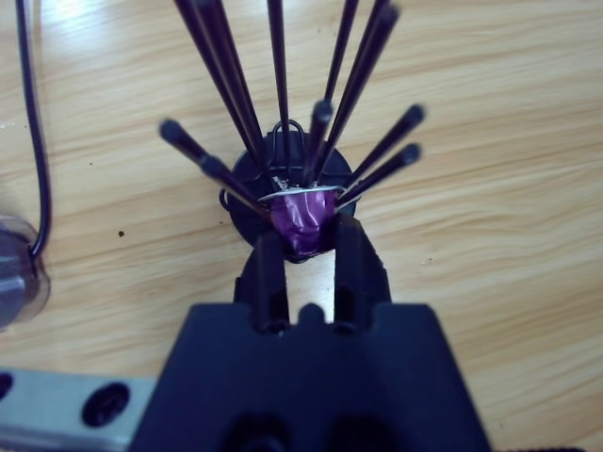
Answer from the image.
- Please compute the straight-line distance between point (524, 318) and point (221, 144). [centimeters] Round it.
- 32 centimeters.
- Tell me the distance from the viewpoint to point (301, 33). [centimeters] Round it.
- 24 centimeters.
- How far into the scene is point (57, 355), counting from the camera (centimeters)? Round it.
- 23 centimeters.
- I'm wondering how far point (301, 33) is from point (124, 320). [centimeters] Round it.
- 29 centimeters.
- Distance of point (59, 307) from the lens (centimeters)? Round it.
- 23 centimeters.
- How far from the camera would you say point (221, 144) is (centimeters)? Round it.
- 24 centimeters.
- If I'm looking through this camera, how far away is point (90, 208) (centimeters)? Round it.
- 23 centimeters.
